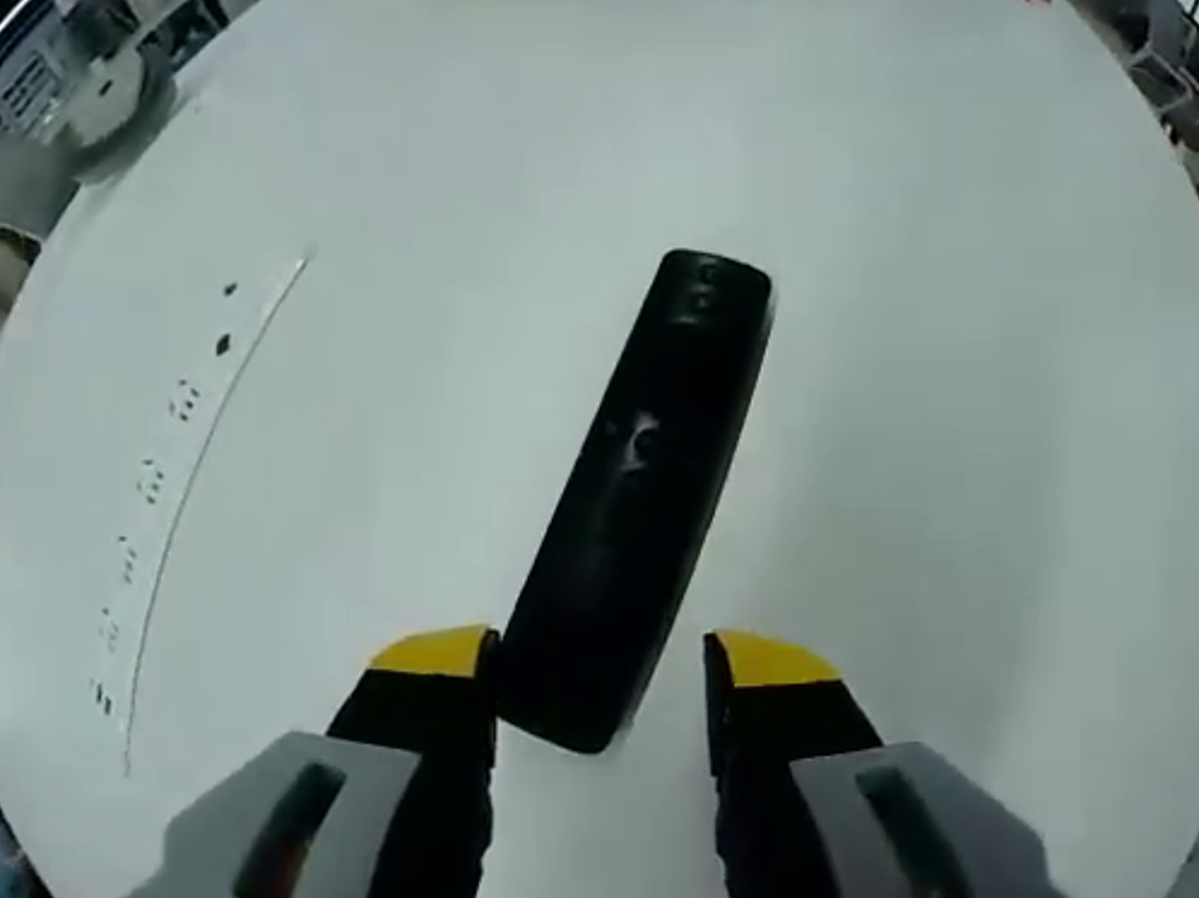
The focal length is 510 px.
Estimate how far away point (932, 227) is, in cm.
18.0
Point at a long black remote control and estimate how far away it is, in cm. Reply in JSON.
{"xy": [619, 547], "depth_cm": 12.8}
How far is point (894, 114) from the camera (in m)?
0.212
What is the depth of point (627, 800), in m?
0.112
